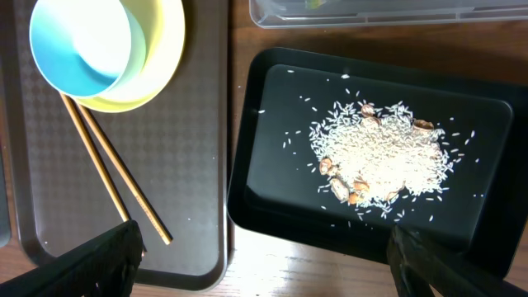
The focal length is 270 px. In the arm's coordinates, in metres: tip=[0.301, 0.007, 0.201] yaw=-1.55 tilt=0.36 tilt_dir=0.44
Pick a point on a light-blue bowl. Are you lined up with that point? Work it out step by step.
Light-blue bowl: at (87, 37)
Spot straight below the gripper: (291, 160)
Offset right in the picture ≈ -0.246 m
Offset up in the picture ≈ 0.144 m
Picture right, in the arm's axes = (cos(yaw), sin(yaw)) = (cos(-1.55), sin(-1.55)) = (0.021, -1.000)
Picture up, in the arm's axes = (-sin(yaw), cos(yaw)) = (1.000, 0.021)
Move = offset right × picture right + offset up × picture up = -0.246 × (0.021, -1.000) + 0.144 × (1.000, 0.021) = (0.139, 0.249) m
Goal = tip + move = (0.301, 0.007) + (0.139, 0.249) = (0.440, 0.256) m
Length of the move = √(0.139² + 0.249²) = 0.285 m
Lined up (within 0.02 m)? 0.285 ≥ 0.02, so no
